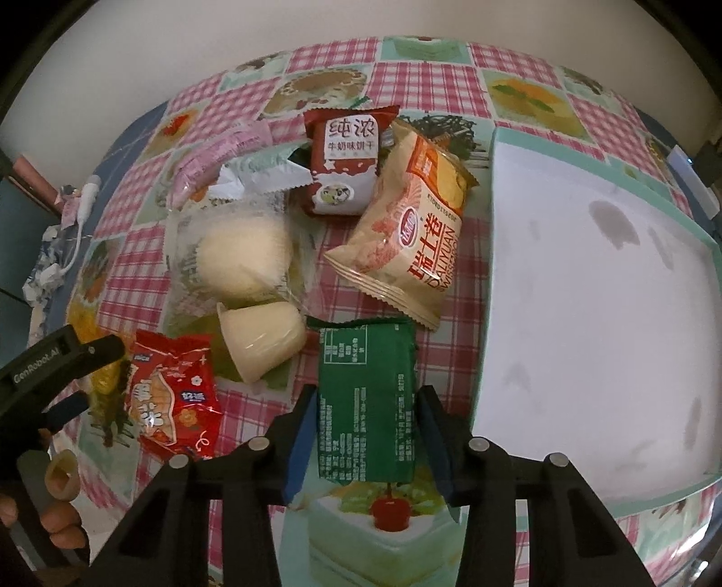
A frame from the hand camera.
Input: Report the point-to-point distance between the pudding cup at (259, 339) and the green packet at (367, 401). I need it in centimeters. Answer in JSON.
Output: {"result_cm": 5.5}
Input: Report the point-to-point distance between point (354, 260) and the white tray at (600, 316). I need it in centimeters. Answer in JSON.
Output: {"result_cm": 15.1}
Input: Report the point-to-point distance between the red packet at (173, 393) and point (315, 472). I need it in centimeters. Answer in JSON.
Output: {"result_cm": 8.7}
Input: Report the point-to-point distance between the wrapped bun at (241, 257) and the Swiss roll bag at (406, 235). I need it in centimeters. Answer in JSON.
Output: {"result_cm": 8.1}
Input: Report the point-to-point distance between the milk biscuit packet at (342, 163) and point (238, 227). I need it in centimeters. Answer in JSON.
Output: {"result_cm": 6.9}
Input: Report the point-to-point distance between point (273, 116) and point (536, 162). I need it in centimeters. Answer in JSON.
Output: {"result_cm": 25.4}
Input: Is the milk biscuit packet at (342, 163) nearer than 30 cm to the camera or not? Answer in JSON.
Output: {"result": true}
